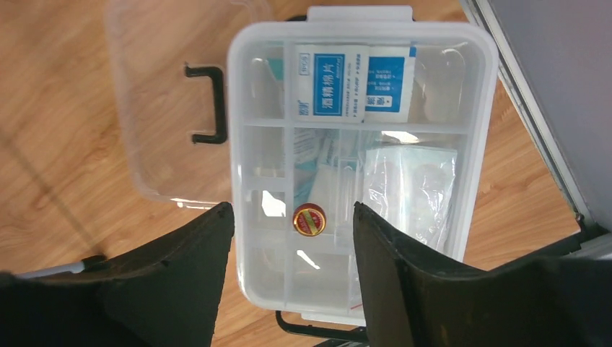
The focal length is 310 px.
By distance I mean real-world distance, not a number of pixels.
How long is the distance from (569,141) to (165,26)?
1.462ft

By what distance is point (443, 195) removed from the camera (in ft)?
0.73

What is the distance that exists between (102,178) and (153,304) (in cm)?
38.1

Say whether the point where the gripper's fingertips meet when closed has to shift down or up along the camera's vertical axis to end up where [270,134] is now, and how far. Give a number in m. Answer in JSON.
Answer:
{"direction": "up", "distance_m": 0.047}

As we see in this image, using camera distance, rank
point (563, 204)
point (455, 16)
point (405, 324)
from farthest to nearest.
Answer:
point (563, 204) > point (455, 16) > point (405, 324)

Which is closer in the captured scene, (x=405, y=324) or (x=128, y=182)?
(x=405, y=324)

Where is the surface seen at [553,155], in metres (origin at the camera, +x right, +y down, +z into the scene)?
(0.285, -0.019, 0.349)

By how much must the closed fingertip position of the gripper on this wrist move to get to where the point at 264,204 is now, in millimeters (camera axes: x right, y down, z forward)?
(-25, 9, 100)

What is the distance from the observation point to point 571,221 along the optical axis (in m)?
0.32

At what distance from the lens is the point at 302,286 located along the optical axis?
25.0cm

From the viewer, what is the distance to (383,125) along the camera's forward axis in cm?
20.4

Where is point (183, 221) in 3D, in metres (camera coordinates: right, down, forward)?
(-0.149, 0.062, 0.385)

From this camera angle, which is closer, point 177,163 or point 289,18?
point 289,18

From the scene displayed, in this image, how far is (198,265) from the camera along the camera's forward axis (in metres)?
0.10

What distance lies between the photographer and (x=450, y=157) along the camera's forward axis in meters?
0.22

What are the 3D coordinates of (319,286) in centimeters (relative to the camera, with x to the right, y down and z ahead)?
(1.3, 9.3, 25.2)

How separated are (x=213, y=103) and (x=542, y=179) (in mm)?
352

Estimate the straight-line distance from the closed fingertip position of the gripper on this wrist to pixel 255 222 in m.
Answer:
0.10

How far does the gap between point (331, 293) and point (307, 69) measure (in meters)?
0.17

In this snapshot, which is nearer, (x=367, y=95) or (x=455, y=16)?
(x=367, y=95)

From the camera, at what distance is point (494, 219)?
0.33m

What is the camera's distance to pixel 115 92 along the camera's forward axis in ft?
1.15

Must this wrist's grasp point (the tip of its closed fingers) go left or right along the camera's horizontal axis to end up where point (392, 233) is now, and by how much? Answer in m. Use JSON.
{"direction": "right", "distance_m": 0.035}

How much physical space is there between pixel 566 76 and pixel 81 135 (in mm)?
521

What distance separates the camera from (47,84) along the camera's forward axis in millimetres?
358

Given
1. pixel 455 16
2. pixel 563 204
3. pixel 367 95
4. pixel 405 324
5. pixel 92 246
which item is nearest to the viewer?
pixel 405 324

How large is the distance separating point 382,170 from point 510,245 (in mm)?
216
